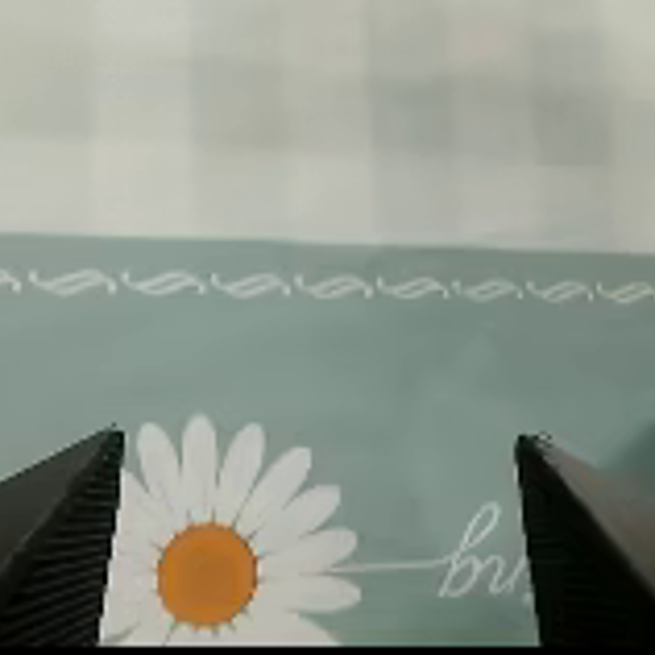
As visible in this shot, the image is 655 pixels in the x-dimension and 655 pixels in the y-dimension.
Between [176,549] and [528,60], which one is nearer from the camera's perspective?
[176,549]

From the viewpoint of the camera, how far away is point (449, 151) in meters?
0.430

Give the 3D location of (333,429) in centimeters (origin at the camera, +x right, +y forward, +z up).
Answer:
(0.2, 39.4, -4.0)

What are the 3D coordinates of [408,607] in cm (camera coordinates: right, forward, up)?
(3.2, 39.1, -11.0)

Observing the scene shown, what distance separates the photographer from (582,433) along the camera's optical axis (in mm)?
426

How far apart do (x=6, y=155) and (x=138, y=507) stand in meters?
0.141

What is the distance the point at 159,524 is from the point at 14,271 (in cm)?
10.8

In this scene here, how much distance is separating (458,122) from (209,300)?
138mm

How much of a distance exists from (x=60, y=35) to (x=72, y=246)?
0.280 feet

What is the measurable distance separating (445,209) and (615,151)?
0.093 meters

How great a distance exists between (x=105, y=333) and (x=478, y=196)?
16.9cm

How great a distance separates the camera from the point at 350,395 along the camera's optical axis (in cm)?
39.8

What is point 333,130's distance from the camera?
1.364ft

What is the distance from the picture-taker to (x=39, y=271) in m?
0.371

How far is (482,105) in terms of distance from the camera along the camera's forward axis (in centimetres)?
43.9

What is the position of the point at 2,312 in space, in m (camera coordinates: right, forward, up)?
(-0.119, 0.365, 0.005)

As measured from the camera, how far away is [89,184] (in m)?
0.382

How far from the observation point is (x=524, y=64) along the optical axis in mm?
449

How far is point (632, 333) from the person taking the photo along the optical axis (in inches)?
17.39
